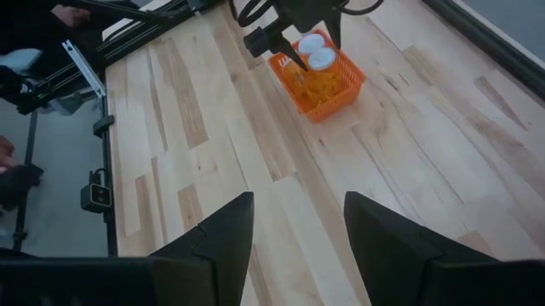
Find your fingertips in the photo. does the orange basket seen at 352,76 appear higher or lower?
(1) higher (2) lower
(1)
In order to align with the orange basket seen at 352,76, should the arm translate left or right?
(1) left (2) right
(2)
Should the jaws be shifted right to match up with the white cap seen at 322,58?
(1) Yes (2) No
(1)
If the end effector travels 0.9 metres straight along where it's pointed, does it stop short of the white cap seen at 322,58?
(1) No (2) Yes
(1)
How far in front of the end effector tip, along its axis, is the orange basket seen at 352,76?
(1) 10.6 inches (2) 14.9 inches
(2)
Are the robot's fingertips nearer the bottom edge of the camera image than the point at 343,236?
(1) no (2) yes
(1)
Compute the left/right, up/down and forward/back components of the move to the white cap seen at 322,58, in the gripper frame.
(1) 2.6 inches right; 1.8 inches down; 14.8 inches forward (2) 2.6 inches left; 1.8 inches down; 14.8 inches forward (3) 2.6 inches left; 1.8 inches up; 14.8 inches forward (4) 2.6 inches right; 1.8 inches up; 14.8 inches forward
(4)
